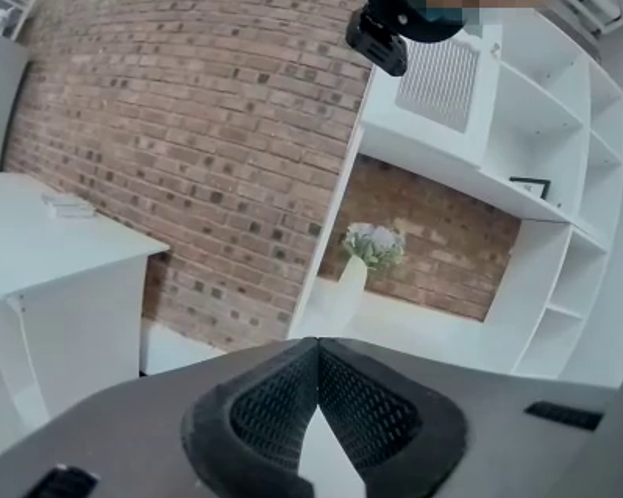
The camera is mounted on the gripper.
Input: Am I right that the flower vase at 363,255 is closer to the camera than the spot at 186,300, or not?
Output: yes
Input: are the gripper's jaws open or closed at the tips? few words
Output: closed, tips touching
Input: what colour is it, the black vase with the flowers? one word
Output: white
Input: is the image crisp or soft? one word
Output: soft
